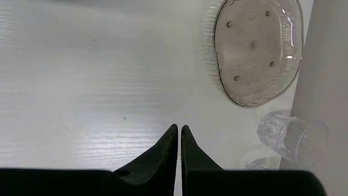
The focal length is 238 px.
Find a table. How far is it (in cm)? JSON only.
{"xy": [80, 77], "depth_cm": 20.7}
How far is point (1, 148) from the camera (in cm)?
19.0
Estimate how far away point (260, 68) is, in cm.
30.9
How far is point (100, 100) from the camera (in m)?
0.220
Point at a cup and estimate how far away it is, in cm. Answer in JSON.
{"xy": [292, 133], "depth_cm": 29.5}
